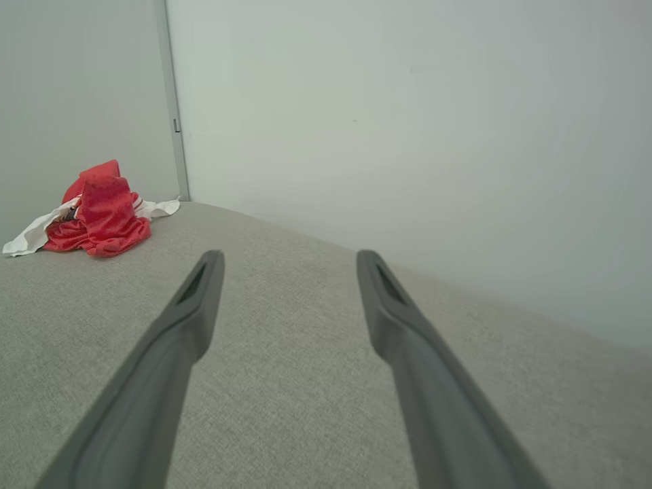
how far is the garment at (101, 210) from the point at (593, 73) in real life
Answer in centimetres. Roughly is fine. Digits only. 65
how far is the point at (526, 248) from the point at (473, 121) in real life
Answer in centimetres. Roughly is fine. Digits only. 21
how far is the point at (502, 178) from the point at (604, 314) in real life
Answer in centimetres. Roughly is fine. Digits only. 25
